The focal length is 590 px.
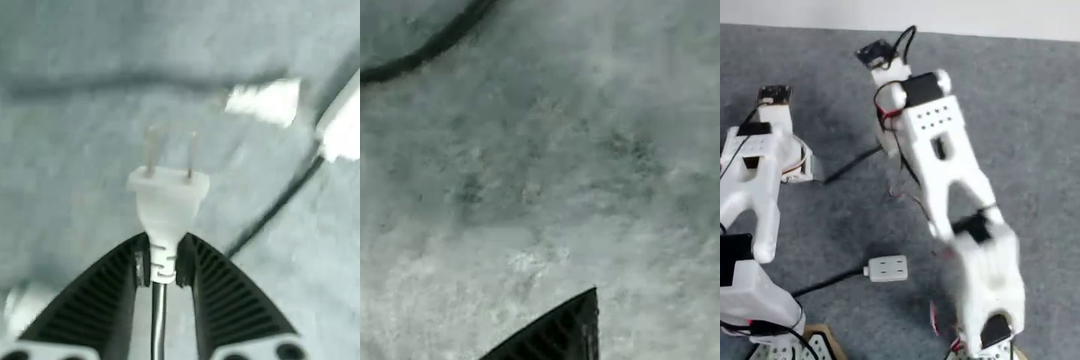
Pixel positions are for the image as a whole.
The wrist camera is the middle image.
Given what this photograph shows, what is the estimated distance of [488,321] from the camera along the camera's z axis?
0.15 metres

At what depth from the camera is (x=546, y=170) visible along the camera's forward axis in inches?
5.48

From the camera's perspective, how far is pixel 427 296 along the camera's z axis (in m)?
0.15

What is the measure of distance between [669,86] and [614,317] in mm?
57

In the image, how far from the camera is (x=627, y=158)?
13.5 cm

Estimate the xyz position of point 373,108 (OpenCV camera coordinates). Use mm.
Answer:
(-37, -16, 143)

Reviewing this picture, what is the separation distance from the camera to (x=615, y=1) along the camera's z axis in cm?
12.8

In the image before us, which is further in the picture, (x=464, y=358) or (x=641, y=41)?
(x=464, y=358)

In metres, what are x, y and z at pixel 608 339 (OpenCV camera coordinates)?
(0.017, 0.040, 0.145)

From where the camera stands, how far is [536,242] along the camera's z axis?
5.62 inches

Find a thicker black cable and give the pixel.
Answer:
(410, 58)

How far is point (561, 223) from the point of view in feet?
0.46

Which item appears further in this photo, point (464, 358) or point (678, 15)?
point (464, 358)

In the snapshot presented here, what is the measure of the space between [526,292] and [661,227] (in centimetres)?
3.6

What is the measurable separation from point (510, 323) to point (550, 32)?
70mm

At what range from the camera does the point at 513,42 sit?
13.4cm
